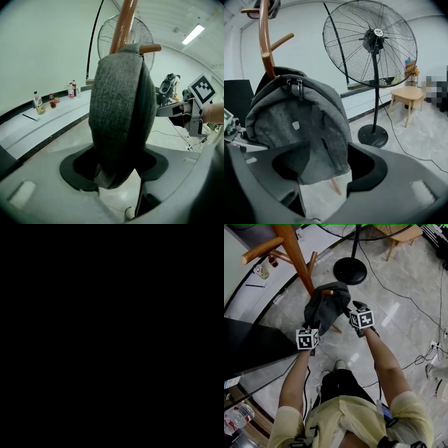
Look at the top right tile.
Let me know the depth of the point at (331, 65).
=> 91.9 cm
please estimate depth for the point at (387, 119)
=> 107.7 cm
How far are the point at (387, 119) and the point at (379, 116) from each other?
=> 16.7 cm
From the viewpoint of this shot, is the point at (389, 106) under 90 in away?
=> Yes
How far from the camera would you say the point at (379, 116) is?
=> 119.0 cm
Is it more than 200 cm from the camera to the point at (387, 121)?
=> No
